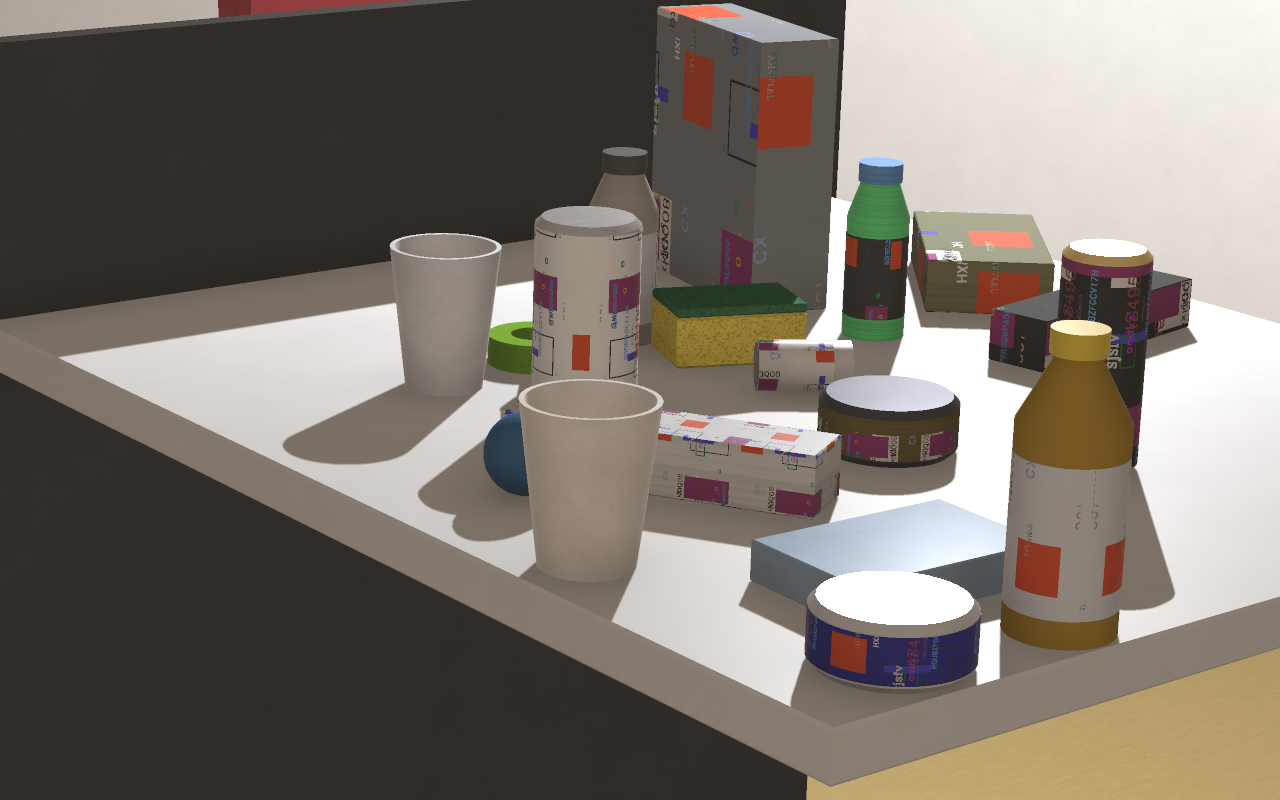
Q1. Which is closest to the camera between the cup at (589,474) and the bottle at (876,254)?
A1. the cup

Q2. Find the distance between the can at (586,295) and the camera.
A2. 6.1 ft

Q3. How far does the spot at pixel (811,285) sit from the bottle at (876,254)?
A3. 0.3 ft

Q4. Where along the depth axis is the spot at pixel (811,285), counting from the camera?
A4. 7.0 ft

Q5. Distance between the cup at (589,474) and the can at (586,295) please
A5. 1.0 ft

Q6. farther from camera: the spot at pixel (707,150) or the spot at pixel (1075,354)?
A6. the spot at pixel (707,150)

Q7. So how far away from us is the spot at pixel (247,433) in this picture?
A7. 6.0 ft

